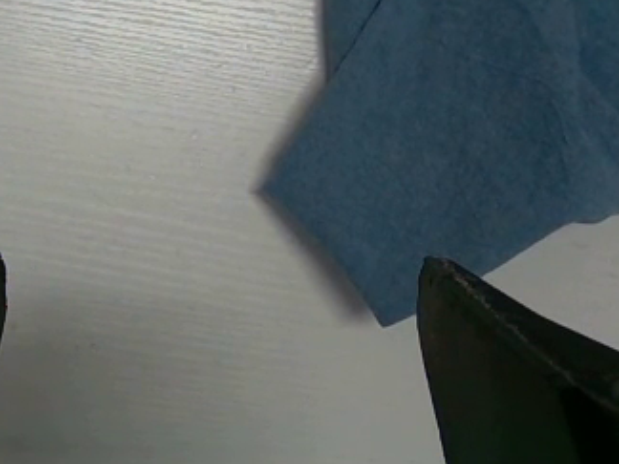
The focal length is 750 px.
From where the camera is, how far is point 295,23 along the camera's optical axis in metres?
0.327

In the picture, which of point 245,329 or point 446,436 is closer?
point 446,436

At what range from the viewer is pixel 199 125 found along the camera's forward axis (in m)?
0.319

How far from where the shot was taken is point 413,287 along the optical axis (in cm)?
32.7

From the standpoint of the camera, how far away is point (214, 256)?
329 mm

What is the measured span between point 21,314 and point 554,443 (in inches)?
10.39

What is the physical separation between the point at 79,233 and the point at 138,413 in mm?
83

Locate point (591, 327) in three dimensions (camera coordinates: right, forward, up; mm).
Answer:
(140, 394, -47)

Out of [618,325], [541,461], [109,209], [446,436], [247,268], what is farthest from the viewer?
[618,325]

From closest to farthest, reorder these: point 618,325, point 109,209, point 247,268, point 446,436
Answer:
point 446,436
point 109,209
point 247,268
point 618,325

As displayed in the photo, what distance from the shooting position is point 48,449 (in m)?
0.317

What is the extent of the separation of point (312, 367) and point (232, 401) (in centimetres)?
4.0

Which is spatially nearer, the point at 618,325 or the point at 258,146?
the point at 258,146

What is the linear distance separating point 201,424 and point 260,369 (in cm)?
3.6

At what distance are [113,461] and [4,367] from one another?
0.208 feet

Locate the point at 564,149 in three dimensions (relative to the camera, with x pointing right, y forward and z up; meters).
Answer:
(0.099, 0.302, 0.032)

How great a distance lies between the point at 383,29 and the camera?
12.52 inches

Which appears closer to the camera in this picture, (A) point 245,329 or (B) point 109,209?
(B) point 109,209

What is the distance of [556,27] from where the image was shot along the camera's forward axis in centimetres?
30.1

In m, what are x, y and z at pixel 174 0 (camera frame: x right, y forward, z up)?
(-0.057, 0.309, 0.098)

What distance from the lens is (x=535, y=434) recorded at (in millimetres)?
94

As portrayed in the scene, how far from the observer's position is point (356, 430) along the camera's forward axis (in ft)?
1.184

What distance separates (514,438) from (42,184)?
9.77 inches
